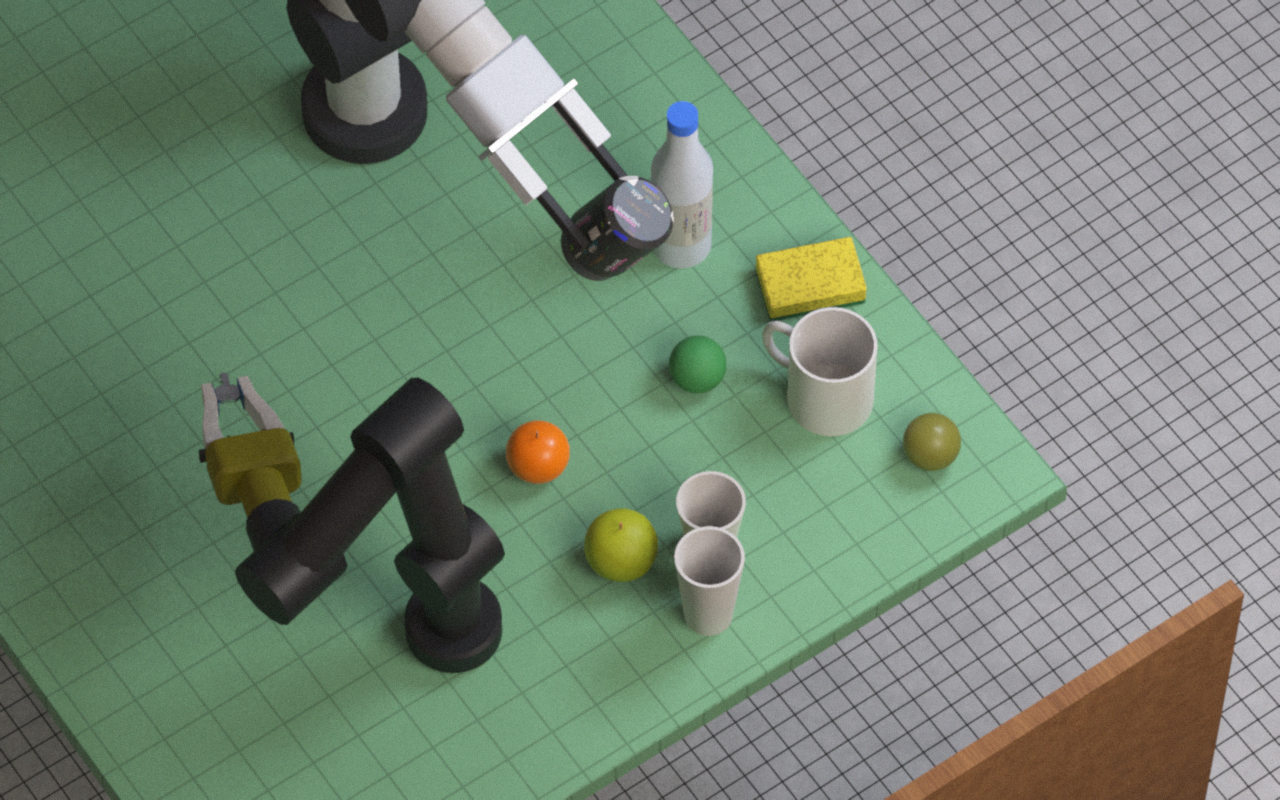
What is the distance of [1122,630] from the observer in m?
6.16

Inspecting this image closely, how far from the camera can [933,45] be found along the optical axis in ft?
21.51

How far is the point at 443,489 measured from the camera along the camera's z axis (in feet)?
17.00

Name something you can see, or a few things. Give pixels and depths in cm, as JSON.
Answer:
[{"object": "jar", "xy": [619, 228], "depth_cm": 517.3}, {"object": "mug", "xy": [828, 369], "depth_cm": 555.3}]

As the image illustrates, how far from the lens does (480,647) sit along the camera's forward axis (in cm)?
536.3

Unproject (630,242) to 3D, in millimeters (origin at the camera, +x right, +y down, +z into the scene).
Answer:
(-9, -144, 5177)

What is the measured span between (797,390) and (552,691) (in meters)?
0.38

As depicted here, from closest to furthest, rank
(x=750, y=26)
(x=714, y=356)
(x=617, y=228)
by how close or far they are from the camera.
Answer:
(x=617, y=228), (x=714, y=356), (x=750, y=26)

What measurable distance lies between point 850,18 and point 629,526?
133.2 cm

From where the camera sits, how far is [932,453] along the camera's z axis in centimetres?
545.7

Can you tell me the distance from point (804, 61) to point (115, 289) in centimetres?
120.9

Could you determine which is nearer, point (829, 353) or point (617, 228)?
point (617, 228)

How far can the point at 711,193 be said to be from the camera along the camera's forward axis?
554.0 centimetres

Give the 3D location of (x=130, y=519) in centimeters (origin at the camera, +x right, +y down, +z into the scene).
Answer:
(-49.2, 11.5, 547.3)

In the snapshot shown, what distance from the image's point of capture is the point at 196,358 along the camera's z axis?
5.57 metres

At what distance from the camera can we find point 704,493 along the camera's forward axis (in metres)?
5.42

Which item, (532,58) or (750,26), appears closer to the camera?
(532,58)

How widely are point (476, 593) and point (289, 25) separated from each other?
0.75 meters
